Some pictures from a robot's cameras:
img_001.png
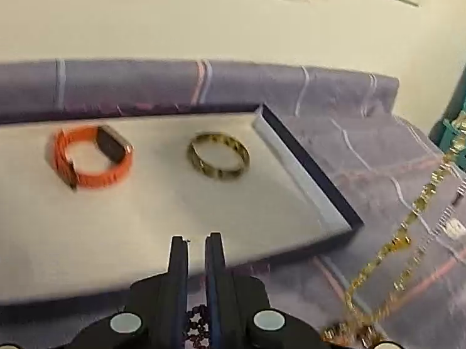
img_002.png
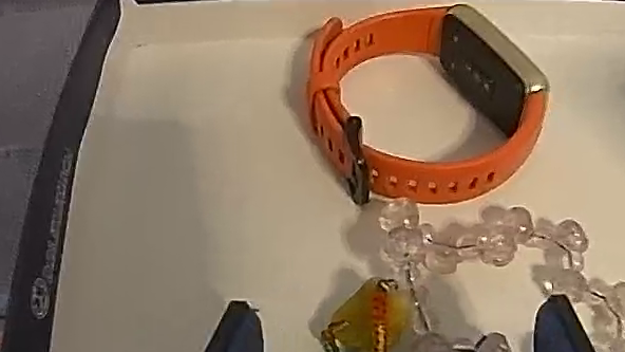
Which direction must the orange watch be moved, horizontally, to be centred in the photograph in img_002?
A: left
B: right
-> A
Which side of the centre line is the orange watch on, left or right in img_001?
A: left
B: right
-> A
